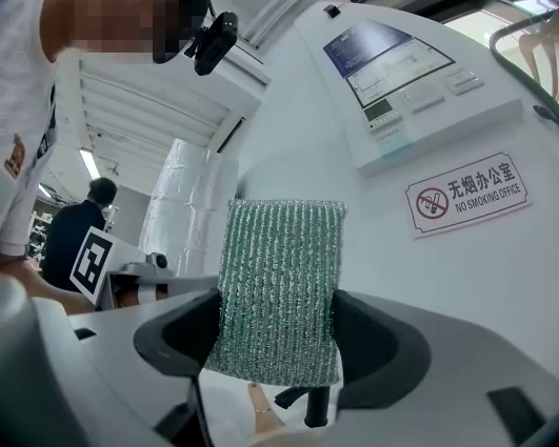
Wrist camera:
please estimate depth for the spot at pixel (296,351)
Approximately 3.2 inches.
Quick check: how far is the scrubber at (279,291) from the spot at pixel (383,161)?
Just about 14.5 inches.
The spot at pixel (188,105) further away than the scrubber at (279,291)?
Yes
